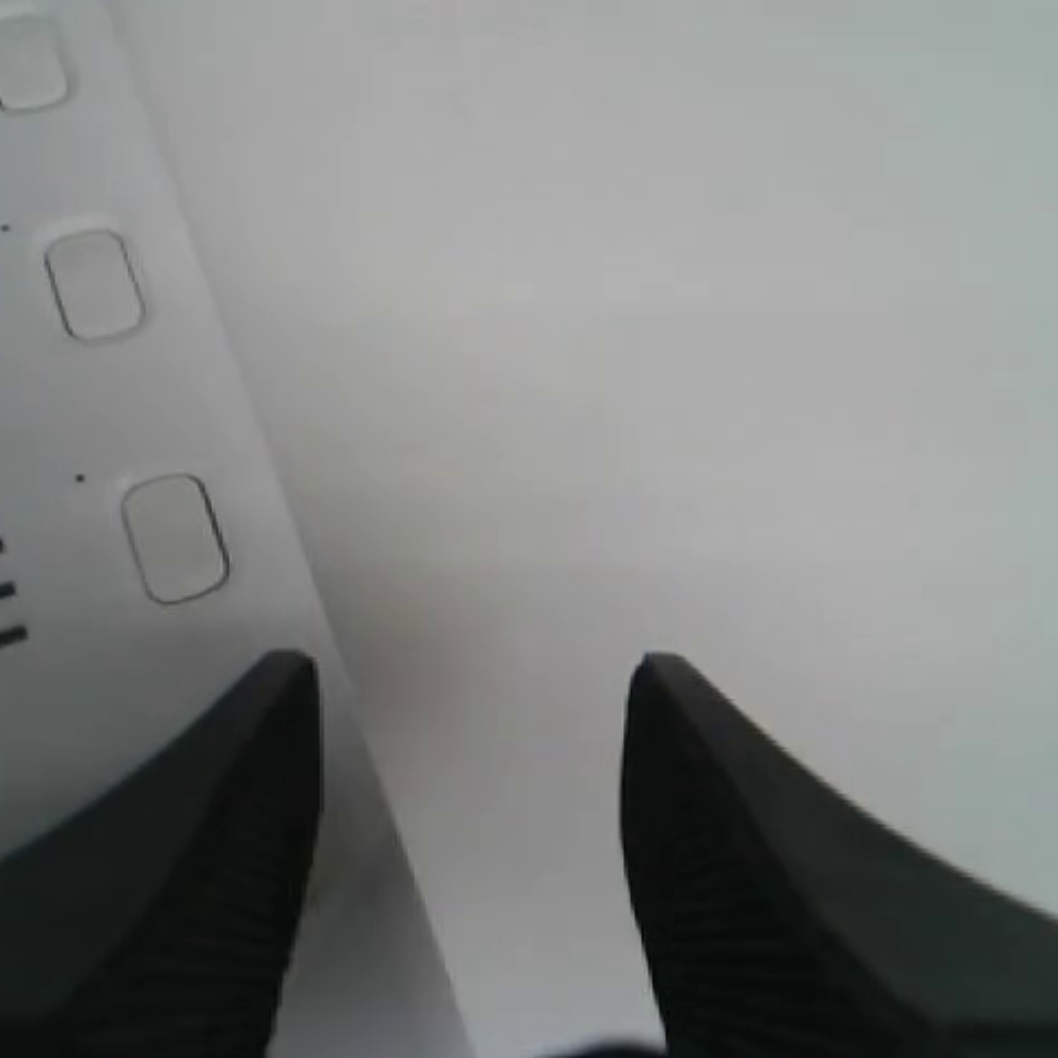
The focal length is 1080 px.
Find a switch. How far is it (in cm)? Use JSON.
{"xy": [177, 541], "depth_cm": 14.5}
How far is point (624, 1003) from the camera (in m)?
0.166
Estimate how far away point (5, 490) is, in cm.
14.4
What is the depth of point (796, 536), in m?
0.194
